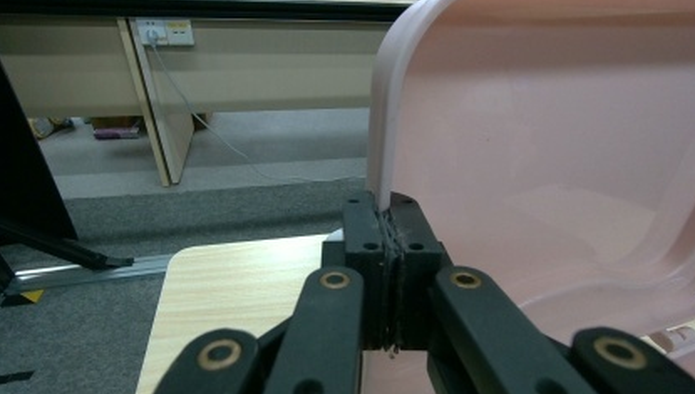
Quick one: depth of point (298, 54), in m?
=> 1.38 m
How far off is point (37, 280) from whoever took this picture, in m?
=> 1.12 m
Point (322, 139) and point (37, 280): distance, in m?
=> 1.36 m
Tell me the distance from the camera to point (298, 173). (in m)
=> 1.74 m
point (149, 233) further than 0.6 m from cam
Yes or no?
=> yes
Depth to point (181, 289), please. (in m)
=> 0.37 m
Along the optical axis, what's the offset from point (166, 207) to point (322, 139), in m?
=> 0.56 m
need distance point (166, 207) to point (298, 173)
(in m)
=> 0.59 m
